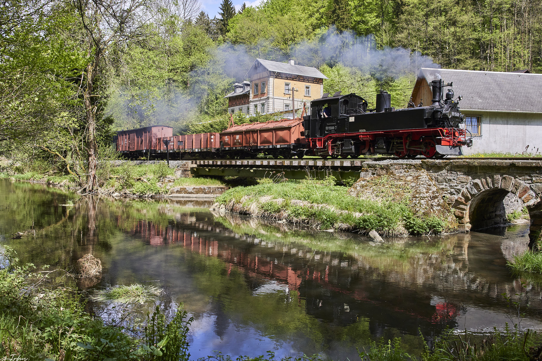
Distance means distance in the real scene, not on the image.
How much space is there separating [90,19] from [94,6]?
11.3ft

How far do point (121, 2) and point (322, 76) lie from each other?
132ft

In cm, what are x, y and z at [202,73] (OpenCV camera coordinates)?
(-939, -1472, 5242)

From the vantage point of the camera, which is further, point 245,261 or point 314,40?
point 314,40

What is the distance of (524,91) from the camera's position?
24.6 metres

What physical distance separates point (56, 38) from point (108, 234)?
20.5 ft

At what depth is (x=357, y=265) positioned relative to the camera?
30.9 feet

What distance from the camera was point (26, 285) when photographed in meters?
6.18

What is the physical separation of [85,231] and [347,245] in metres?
8.70

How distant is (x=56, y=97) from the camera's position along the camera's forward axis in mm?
10946

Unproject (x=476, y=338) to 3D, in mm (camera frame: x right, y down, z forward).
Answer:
(2878, 2207, 5515)

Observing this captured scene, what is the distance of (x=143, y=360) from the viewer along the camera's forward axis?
4002 mm

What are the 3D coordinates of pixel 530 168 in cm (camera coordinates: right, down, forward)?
(687, -33, 1031)

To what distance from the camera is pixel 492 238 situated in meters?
12.2

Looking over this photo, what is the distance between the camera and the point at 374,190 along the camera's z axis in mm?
13653

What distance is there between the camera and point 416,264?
9454 millimetres

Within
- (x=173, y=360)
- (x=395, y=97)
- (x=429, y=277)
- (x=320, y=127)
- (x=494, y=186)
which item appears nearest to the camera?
(x=173, y=360)

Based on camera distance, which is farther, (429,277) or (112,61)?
(112,61)

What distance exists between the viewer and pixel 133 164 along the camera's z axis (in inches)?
1068

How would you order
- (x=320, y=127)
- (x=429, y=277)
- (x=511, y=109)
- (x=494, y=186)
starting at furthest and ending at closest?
1. (x=511, y=109)
2. (x=320, y=127)
3. (x=494, y=186)
4. (x=429, y=277)

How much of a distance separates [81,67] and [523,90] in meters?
25.5

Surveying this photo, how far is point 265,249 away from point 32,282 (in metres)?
5.75
